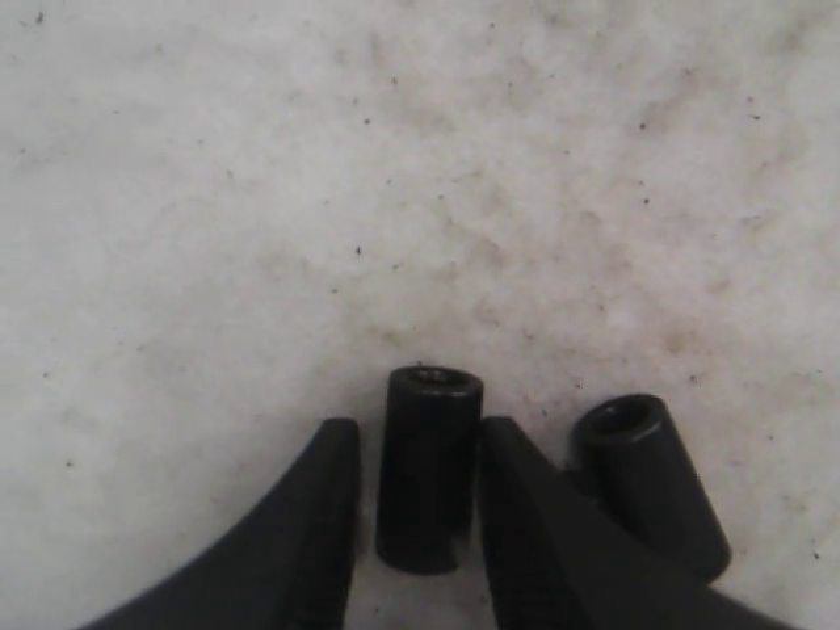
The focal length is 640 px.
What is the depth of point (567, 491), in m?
0.090
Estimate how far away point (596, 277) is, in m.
0.129
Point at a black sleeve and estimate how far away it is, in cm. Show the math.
Location: (427, 499)
Endpoints: (418, 574), (437, 366)
Apparent size = sqrt((437 - 418)^2 + (574 - 366)^2) = 209 px
True size ≈ 3.6 cm
Distance from the camera = focal length * true size / apparent size = 640 * 3.6 / 209 = 11.0 cm
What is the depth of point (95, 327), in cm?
11.7
